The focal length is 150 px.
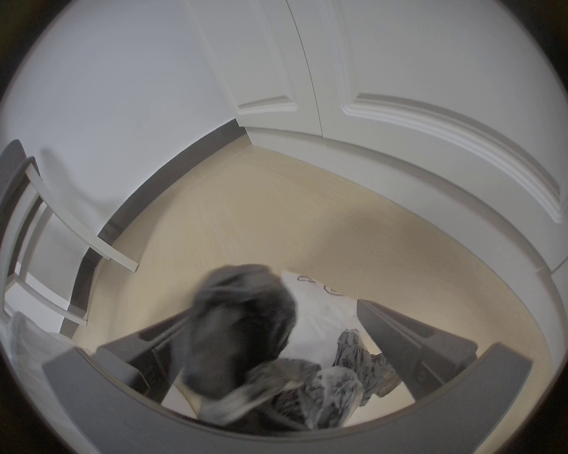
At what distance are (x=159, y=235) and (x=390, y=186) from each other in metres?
0.573

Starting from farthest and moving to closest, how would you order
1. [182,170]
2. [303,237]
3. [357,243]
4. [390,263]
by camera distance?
[182,170] > [303,237] > [357,243] > [390,263]

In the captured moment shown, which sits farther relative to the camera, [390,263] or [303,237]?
[303,237]

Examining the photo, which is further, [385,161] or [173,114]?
[173,114]

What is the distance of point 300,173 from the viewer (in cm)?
34.3

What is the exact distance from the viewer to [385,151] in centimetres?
16.7

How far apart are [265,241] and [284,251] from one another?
0.040m

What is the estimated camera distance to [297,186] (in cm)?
31.6

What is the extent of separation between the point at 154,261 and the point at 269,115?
0.461 metres

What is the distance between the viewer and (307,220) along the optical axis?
25.6 cm

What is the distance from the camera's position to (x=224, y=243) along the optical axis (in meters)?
0.278

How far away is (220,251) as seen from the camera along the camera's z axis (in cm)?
27.0

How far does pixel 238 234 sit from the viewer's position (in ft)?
0.927

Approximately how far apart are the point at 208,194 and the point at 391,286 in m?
0.472

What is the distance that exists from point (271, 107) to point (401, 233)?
0.355 m

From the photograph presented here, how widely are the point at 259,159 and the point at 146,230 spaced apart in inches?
18.56

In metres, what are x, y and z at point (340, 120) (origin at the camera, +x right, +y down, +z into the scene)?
(0.083, -0.157, 0.189)

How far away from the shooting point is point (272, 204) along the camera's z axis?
11.99 inches

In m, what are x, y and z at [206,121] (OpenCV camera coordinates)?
(-0.349, -0.475, 0.556)

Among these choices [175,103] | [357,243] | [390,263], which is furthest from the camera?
[175,103]

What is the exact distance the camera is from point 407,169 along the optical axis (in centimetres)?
16.1

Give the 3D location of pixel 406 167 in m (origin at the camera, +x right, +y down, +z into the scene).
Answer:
(0.162, -0.080, 0.161)

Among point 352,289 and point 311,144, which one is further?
point 311,144
